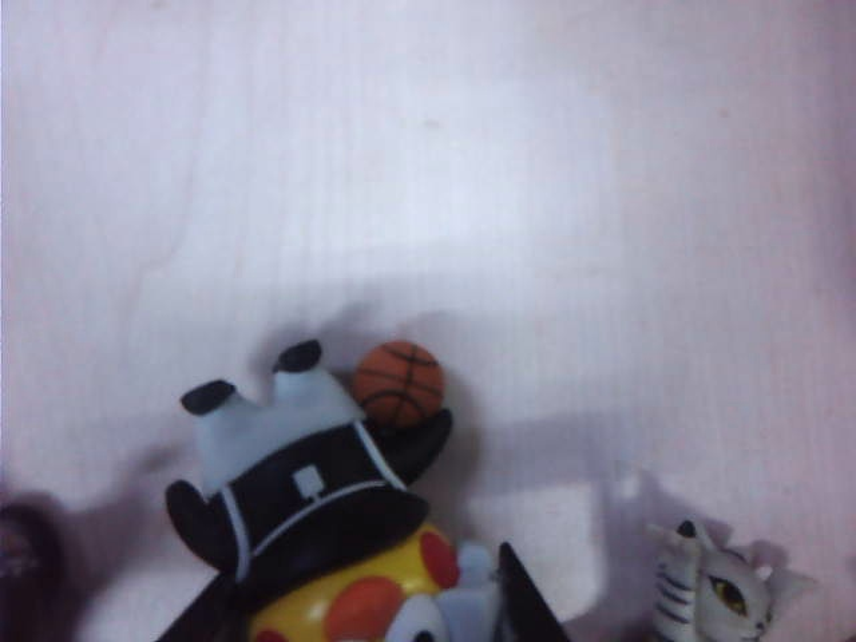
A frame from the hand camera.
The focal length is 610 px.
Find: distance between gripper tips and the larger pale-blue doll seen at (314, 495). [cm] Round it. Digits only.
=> 2
